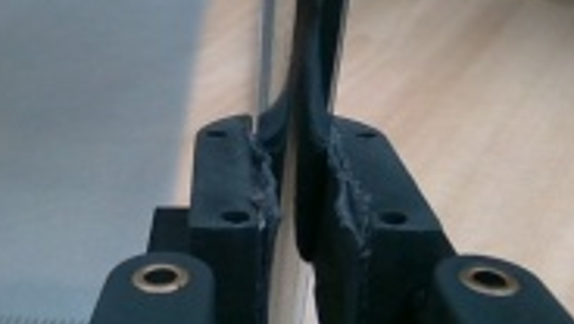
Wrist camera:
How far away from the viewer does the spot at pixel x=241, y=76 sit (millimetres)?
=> 255 millimetres
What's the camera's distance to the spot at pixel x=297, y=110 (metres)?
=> 0.091 metres
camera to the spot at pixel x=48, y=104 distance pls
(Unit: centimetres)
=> 23.5 centimetres
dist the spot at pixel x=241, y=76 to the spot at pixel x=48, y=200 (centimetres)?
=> 9.1 centimetres
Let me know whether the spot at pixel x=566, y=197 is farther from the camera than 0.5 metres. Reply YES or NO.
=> NO
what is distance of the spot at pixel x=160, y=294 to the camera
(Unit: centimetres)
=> 6.8 centimetres
